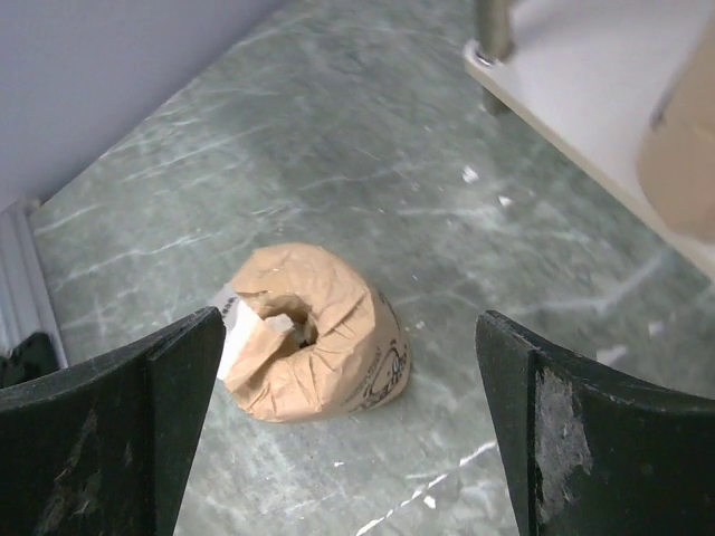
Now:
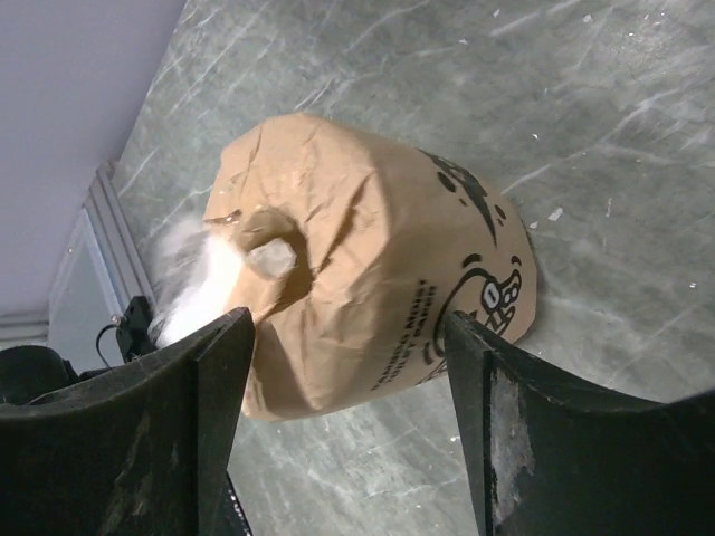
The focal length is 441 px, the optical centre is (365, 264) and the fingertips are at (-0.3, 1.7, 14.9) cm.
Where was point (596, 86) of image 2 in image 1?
[449, 259]
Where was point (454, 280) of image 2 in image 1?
[386, 351]
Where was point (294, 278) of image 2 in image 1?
[289, 338]
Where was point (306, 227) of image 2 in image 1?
[321, 310]
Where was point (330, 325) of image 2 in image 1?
[339, 364]
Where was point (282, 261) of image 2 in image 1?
[290, 328]
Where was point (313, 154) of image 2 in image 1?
[333, 274]
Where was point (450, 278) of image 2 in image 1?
[385, 350]
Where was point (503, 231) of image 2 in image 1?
[401, 329]
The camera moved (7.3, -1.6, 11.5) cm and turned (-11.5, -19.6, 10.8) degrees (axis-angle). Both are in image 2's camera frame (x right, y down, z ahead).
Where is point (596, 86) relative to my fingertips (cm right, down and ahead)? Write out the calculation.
Match in image 1: (449, 259)
Lens distortion: too large to triangulate
Depth ≈ 19.5 cm
Right of the camera ≈ 10.3 cm
Down from the camera ≈ -8.0 cm
Offset = (right, down, depth) − fingertips = (10.3, -8.0, 19.5) − (-0.3, 1.7, 14.9) = (10.6, -9.7, 4.6) cm
Between the fingers? no
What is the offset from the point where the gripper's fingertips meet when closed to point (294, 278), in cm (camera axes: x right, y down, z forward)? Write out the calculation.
Match in image 1: (289, 338)
Lens distortion: small
Without the rotation = (289, 338) rotated by (11.5, 19.6, -10.8) degrees = (448, 247)
Disparity in x = 448 − 294 = 154 px
Pixels from centre = 448 − 365 = 83 px
Depth = (focal length × move right − pixels from centre × move ahead) / disparity = (441 × 7.3 − 83 × 11.5) / 154 = (3219.3 − 954.5) / 154 = 2264.8 / 154 = 14.7 cm
Right of the camera = (x − centre x) × depth / focal length = (294 − 365) × 14.7 / 441 = -2.4 cm
Down from the camera = (y − centre y) × depth / focal length = (278 − 264) × 14.7 / 441 = 0.5 cm
Offset = (right, down, depth) − fingertips = (-2.4, 0.5, 14.7) − (-0.3, 1.7, 14.9) = (-2.1, -1.2, -0.2) cm
Between the fingers? maybe
